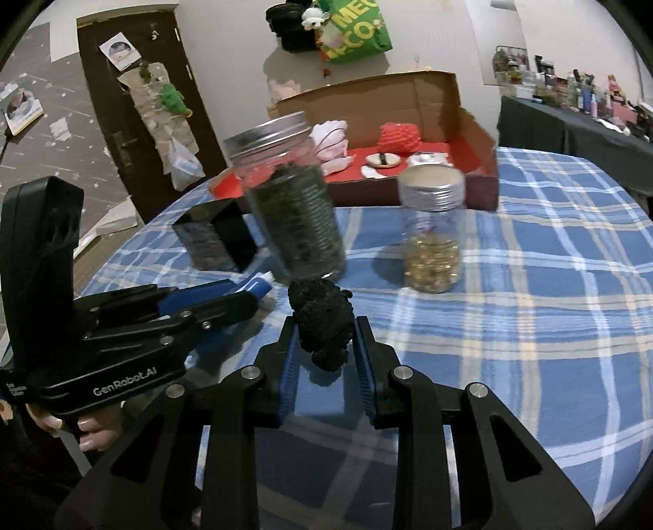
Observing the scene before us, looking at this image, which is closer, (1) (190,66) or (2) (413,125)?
(2) (413,125)

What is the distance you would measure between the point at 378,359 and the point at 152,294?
15.2 centimetres

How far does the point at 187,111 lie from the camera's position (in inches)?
48.61

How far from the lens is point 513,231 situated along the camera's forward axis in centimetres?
18.0

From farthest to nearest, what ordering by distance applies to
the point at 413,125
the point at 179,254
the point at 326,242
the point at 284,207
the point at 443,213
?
1. the point at 413,125
2. the point at 179,254
3. the point at 326,242
4. the point at 284,207
5. the point at 443,213

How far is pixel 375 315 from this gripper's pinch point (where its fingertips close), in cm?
4.4

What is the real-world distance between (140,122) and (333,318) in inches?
63.44

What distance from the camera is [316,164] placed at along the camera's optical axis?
153 millimetres

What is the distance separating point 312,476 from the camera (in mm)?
90

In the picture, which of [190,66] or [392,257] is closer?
[392,257]

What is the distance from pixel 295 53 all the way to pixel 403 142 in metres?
1.15

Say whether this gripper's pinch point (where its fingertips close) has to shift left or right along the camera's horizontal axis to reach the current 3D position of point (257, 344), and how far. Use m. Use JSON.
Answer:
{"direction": "left", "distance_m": 0.049}

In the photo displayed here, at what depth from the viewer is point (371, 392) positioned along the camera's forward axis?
7.1 centimetres

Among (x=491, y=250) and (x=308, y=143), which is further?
(x=491, y=250)

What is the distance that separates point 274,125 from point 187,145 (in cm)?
163.4

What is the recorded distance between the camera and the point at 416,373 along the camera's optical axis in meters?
0.07

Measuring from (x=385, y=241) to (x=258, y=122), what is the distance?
5.165 feet

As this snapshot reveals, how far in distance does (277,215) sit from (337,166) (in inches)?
9.65

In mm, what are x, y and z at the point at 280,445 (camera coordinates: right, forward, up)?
(-24, 107, -100)

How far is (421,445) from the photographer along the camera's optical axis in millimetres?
45

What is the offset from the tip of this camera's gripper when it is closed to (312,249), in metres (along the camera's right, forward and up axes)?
(-0.009, 0.045, 0.044)

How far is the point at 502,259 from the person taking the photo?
162mm

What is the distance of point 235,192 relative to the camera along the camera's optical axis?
36.5cm

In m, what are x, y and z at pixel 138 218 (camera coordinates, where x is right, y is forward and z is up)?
(-0.986, 1.064, 0.223)

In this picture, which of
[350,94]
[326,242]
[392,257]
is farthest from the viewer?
[350,94]

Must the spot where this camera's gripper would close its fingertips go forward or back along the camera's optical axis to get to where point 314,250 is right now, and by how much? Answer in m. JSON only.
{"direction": "forward", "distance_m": 0.046}

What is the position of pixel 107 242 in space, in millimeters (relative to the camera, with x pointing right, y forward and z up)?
(-1056, 888, 84)
